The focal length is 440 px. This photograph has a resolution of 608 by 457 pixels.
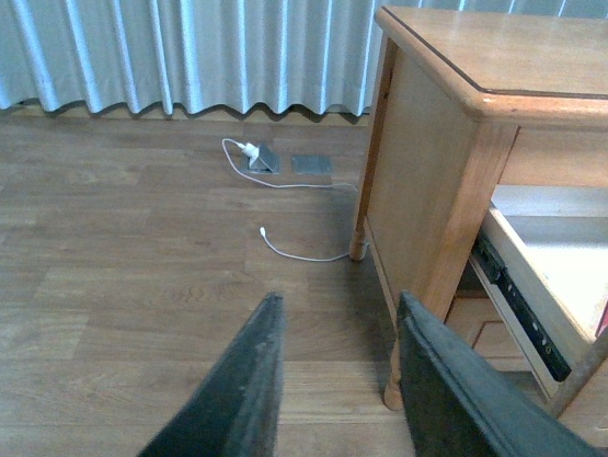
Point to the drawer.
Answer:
[554, 273]

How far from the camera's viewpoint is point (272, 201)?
1.156m

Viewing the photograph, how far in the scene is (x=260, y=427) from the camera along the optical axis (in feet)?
0.247

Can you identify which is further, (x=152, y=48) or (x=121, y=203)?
(x=152, y=48)

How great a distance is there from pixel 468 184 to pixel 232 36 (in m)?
1.180

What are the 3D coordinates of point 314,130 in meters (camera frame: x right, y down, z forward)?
(0.038, -0.342, 1.535)

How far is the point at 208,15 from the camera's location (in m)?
1.349

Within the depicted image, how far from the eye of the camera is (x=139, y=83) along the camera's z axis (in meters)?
1.435

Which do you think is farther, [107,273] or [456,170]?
[107,273]

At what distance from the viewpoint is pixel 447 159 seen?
1.465 feet

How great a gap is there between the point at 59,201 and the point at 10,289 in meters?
0.308

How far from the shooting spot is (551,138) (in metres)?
0.398

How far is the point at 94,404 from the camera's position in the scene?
26.08 inches

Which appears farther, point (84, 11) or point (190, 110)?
point (190, 110)

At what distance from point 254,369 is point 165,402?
2.239ft

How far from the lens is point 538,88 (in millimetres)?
376

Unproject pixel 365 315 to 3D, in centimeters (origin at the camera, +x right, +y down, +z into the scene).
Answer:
(11.9, 16.8, 85.7)

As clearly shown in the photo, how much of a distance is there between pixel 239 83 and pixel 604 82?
122.4 centimetres
